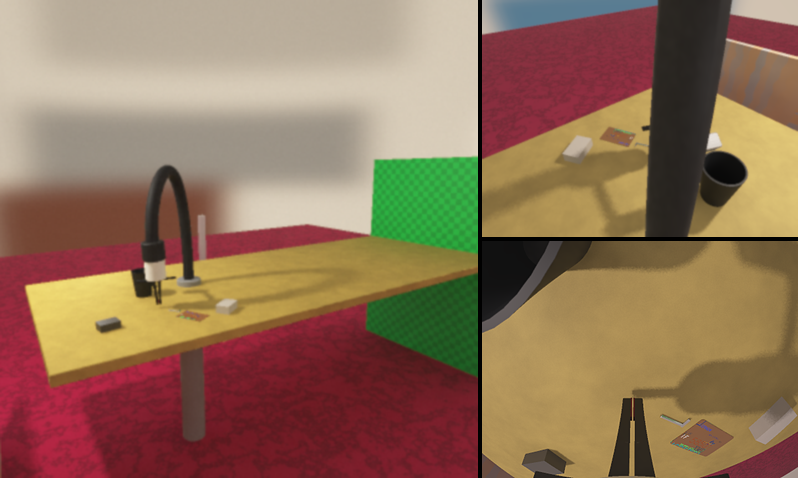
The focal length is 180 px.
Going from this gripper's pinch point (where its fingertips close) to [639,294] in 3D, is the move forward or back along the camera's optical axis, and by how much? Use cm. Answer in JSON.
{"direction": "back", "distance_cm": 3.4}

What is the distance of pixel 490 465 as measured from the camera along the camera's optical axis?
12.72 inches

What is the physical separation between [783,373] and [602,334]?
20.9 centimetres

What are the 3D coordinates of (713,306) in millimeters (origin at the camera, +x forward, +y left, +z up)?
(131, -57, 41)

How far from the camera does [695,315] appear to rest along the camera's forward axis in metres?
0.133

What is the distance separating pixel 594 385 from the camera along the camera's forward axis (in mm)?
159

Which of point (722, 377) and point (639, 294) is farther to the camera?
point (722, 377)

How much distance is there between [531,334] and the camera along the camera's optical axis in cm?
13.0

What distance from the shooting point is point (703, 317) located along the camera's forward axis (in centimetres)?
13.5

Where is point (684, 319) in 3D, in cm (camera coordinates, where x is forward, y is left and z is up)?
(13.5, -3.4, 3.1)

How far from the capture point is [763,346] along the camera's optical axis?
0.502 ft

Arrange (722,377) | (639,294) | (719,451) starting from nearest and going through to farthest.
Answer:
1. (639,294)
2. (722,377)
3. (719,451)

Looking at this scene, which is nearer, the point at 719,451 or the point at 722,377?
the point at 722,377

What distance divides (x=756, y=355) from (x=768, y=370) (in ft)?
0.109

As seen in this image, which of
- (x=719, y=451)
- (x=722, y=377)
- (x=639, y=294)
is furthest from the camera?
(x=719, y=451)

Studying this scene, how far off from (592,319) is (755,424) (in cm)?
24.6

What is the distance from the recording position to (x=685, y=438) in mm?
211

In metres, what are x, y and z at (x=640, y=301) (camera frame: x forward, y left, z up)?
(0.126, -0.001, 0.041)

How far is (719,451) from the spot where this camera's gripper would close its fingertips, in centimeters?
18.9

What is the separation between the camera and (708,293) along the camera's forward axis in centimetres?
12.5

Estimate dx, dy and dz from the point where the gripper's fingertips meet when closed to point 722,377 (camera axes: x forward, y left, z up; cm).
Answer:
(0.9, -8.7, 1.8)

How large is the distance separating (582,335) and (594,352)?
0.053 feet

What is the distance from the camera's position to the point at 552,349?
5.43 inches

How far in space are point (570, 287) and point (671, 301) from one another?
0.073 m

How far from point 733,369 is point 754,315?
0.185ft
